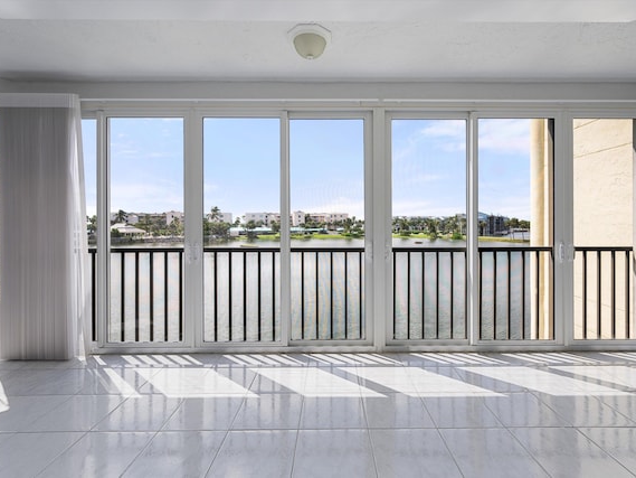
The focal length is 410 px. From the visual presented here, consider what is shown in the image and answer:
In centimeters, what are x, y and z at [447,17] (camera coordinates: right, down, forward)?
(80, -136, 253)

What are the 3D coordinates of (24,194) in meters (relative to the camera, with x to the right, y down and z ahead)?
(-2.58, -0.39, 3.73)

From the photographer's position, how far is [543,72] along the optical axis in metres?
3.57

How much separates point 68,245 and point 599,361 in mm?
4800

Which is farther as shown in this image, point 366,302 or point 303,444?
point 366,302

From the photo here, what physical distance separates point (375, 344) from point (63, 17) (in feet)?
11.2

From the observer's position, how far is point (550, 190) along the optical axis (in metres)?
3.95

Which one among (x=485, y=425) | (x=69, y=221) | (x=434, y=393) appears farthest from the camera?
(x=69, y=221)

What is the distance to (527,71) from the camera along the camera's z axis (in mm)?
3549

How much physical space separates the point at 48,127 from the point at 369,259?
10.2 ft

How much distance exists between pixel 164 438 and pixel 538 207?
3706mm

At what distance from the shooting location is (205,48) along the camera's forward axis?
10.6 feet

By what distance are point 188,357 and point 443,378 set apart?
2.26 meters

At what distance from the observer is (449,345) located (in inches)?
155

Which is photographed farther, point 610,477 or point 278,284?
point 278,284

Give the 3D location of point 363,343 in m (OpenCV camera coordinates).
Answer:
(0.45, 1.00, 3.99)

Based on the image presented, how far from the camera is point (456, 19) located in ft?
8.36

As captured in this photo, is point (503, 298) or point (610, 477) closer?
point (610, 477)

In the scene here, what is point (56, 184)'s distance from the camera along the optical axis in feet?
12.3

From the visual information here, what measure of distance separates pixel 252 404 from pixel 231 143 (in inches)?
94.0

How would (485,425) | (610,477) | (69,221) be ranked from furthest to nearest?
1. (69,221)
2. (485,425)
3. (610,477)

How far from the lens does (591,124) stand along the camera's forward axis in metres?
4.05

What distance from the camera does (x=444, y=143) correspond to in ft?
13.0
